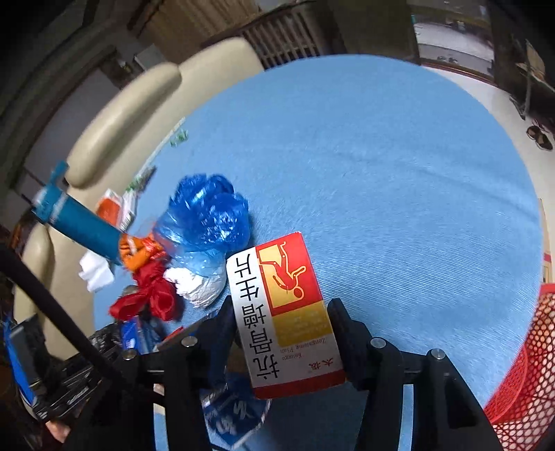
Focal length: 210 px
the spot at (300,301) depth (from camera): 9cm
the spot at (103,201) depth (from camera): 36cm
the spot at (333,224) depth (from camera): 17cm
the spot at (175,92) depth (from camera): 52cm
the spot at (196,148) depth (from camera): 37cm
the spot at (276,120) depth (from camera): 29cm
